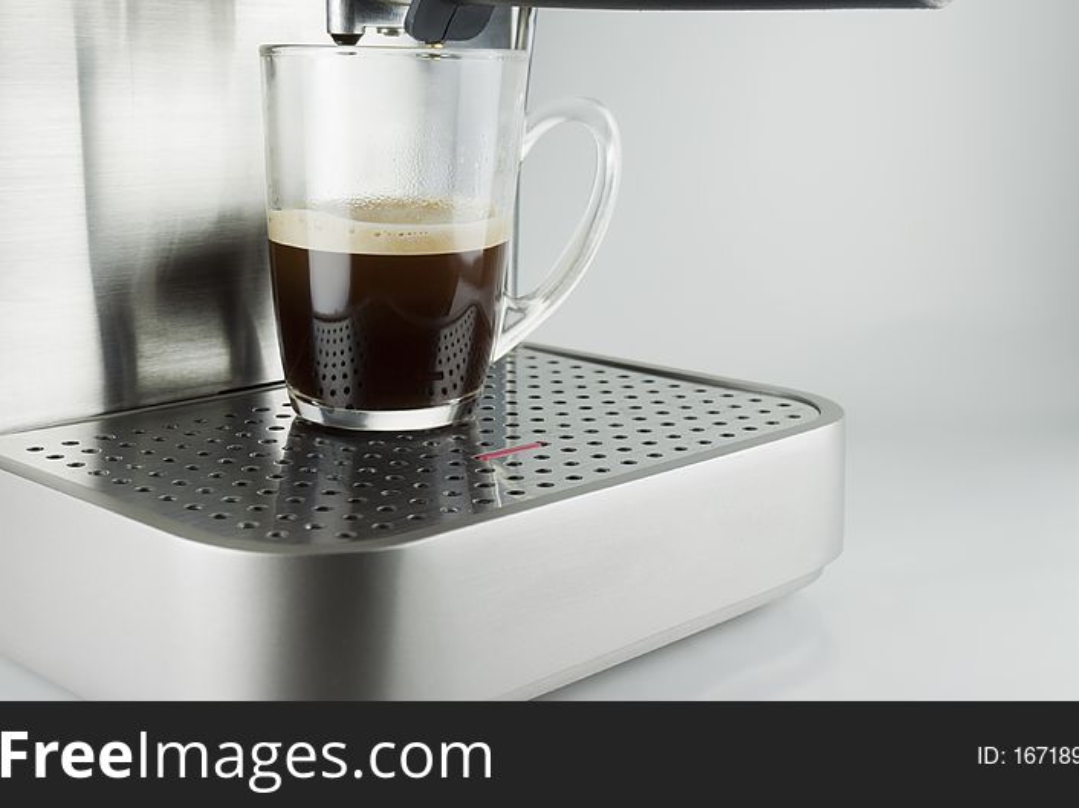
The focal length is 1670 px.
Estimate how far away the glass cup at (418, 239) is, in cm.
48.5
